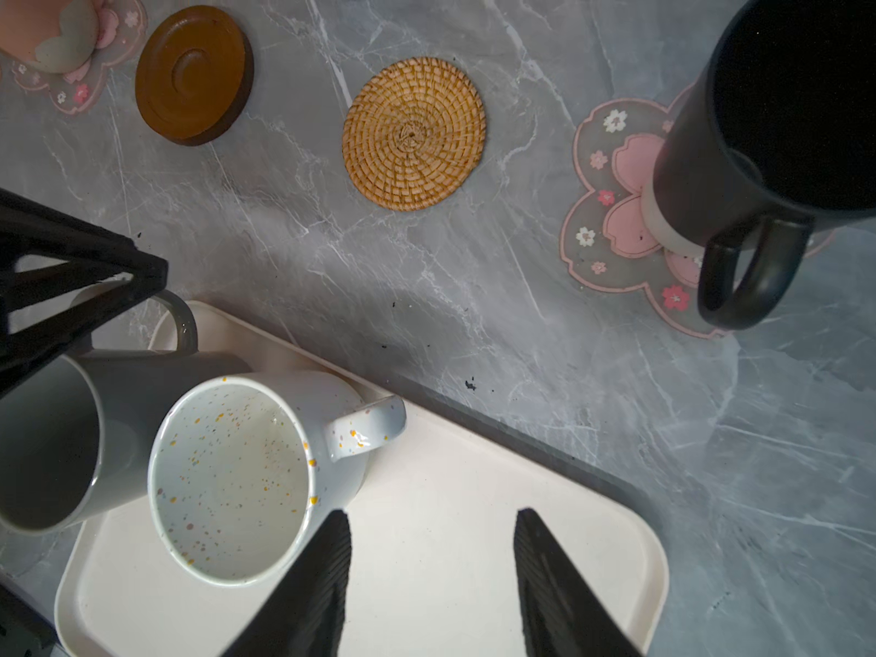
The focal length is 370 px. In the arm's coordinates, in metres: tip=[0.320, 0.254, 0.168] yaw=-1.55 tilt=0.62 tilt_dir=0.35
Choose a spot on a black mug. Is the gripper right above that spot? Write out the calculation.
Black mug: pixel (818, 135)
Going straight down, the gripper lands at: (479, 426)
Gap right in the picture ≈ 0.174 m
Gap up in the picture ≈ 0.141 m
Picture right, in the arm's axes = (cos(yaw), sin(yaw)) = (cos(-1.55), sin(-1.55)) = (0.021, -1.000)
Picture up, in the arm's axes = (-sin(yaw), cos(yaw)) = (1.000, 0.021)
Move = gap right × picture right + gap up × picture up = 0.174 × (0.021, -1.000) + 0.141 × (1.000, 0.021) = (0.145, -0.171) m
Target = tip + move = (0.320, 0.254) + (0.145, -0.171) = (0.465, 0.083) m
Distance to move = √(0.145² + (-0.171)²) = 0.224 m
Lined up (within 0.02 m)? 0.224 ≥ 0.02, so no
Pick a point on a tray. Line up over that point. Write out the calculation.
Tray: pixel (431, 594)
Going straight down, the gripper lands at: (479, 426)
Gap right in the picture ≈ -0.033 m
Gap up in the picture ≈ -0.100 m
Picture right, in the arm's axes = (cos(yaw), sin(yaw)) = (cos(-1.55), sin(-1.55)) = (0.021, -1.000)
Picture up, in the arm's axes = (-sin(yaw), cos(yaw)) = (1.000, 0.021)
Move = gap right × picture right + gap up × picture up = -0.033 × (0.021, -1.000) + (-0.100) × (1.000, 0.021) = (-0.101, 0.031) m
Target = tip + move = (0.320, 0.254) + (-0.101, 0.031) = (0.219, 0.285) m
Distance to move = √((-0.101)² + 0.031²) = 0.106 m
Lined up before moving (within 0.02 m)? 0.106 ≥ 0.02, so no
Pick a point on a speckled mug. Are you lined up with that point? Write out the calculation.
Speckled mug: pixel (263, 445)
Going straight down, the gripper lands at: (479, 426)
Gap right in the picture ≈ -0.145 m
Gap up in the picture ≈ -0.013 m
Picture right, in the arm's axes = (cos(yaw), sin(yaw)) = (cos(-1.55), sin(-1.55)) = (0.021, -1.000)
Picture up, in the arm's axes = (-sin(yaw), cos(yaw)) = (1.000, 0.021)
Move = gap right × picture right + gap up × picture up = -0.145 × (0.021, -1.000) + (-0.013) × (1.000, 0.021) = (-0.016, 0.145) m
Target = tip + move = (0.320, 0.254) + (-0.016, 0.145) = (0.304, 0.399) m
Distance to move = √((-0.016)² + 0.145²) = 0.146 m
Lined up (within 0.02 m)? 0.146 ≥ 0.02, so no
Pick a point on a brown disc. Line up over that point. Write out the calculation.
Brown disc: pixel (413, 135)
Going straight down, the gripper lands at: (479, 426)
Gap right in the picture ≈ -0.043 m
Gap up in the picture ≈ 0.193 m
Picture right, in the arm's axes = (cos(yaw), sin(yaw)) = (cos(-1.55), sin(-1.55)) = (0.021, -1.000)
Picture up, in the arm's axes = (-sin(yaw), cos(yaw)) = (1.000, 0.021)
Move = gap right × picture right + gap up × picture up = -0.043 × (0.021, -1.000) + 0.193 × (1.000, 0.021) = (0.192, 0.047) m
Target = tip + move = (0.320, 0.254) + (0.192, 0.047) = (0.512, 0.301) m
Distance to move = √(0.192² + 0.047²) = 0.198 m
Lined up before moving (within 0.02 m)? 0.198 ≥ 0.02, so no
